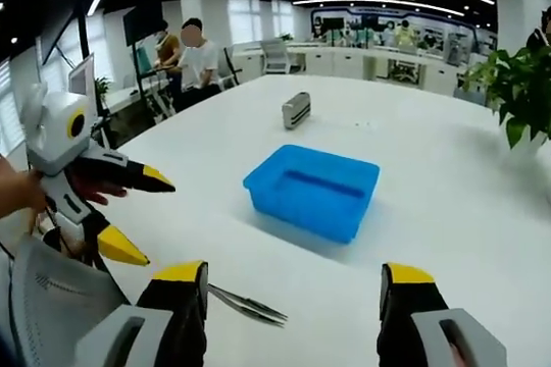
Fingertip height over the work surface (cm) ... 11.5
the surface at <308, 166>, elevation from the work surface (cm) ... 2.5
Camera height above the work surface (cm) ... 23.6
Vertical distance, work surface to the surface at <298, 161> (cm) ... 3.0
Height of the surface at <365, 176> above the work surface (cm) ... 3.3
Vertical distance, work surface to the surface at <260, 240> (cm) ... 0.0
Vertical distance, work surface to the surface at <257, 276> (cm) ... 0.0
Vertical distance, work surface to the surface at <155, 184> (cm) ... 10.3
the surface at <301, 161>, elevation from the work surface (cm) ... 3.1
